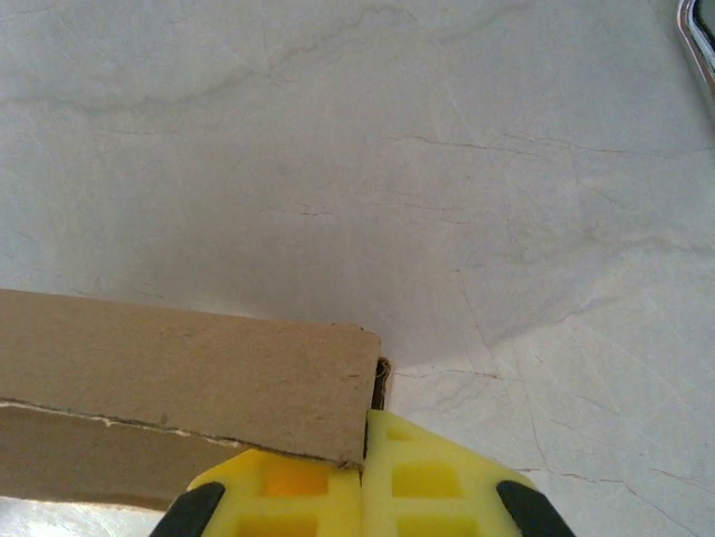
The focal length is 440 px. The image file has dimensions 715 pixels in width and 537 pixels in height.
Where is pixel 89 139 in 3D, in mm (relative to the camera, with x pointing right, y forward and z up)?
(-147, 243, 73)

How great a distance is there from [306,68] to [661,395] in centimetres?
23.5

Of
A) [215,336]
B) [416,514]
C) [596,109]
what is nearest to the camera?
[416,514]

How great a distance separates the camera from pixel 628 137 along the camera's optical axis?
0.19 meters

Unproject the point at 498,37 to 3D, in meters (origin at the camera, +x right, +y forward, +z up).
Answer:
(0.066, 0.197, 0.105)

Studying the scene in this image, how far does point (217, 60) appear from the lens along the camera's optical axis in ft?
0.73

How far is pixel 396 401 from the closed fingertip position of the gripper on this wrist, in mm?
149

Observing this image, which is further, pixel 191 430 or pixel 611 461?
pixel 611 461

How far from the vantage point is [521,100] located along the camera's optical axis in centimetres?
20.0

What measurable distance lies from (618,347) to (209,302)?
21.3 cm

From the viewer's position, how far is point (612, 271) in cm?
20.5

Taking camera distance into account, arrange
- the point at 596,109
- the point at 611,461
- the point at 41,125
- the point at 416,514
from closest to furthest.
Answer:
the point at 416,514 < the point at 596,109 < the point at 611,461 < the point at 41,125

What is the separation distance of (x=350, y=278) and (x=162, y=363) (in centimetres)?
14.6

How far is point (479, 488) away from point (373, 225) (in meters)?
0.17

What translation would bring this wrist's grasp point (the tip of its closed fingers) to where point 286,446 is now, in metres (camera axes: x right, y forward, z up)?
(-0.012, -0.020, 0.005)

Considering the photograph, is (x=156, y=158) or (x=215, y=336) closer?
(x=215, y=336)

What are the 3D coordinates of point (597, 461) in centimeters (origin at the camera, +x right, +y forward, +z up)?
(12.5, 22.1, -9.7)

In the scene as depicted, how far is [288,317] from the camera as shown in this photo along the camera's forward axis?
239 millimetres

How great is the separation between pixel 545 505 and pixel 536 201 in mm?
171

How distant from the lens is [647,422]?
0.700ft

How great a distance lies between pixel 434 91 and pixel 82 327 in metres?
0.18

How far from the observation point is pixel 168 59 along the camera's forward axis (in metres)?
0.23

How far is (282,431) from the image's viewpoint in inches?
2.91

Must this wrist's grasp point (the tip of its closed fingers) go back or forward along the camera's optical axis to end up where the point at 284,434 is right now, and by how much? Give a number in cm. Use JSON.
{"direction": "back", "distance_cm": 1.9}

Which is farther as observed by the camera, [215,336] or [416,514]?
[215,336]

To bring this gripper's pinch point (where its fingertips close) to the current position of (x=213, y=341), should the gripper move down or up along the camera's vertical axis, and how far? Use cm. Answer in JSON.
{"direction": "up", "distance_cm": 2.0}

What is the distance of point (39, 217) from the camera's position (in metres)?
0.26
